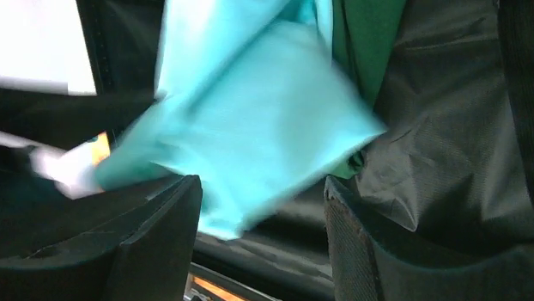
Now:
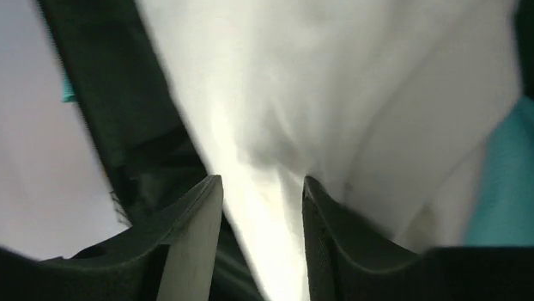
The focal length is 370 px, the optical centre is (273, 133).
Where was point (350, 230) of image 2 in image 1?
on the gripper
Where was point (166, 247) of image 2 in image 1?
on the gripper
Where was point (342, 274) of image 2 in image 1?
on the gripper
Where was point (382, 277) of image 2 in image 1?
on the gripper
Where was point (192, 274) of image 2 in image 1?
on the gripper
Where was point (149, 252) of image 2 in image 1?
on the gripper
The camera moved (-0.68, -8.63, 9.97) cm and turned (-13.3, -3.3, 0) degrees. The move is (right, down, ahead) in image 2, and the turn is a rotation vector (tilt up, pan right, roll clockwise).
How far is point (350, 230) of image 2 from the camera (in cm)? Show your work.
Same point in image 1: it moves with the camera, so can't triangulate
Estimated depth ~ 8.7 cm
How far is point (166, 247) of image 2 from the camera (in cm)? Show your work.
Same point in image 1: it moves with the camera, so can't triangulate
Estimated depth ~ 7.8 cm
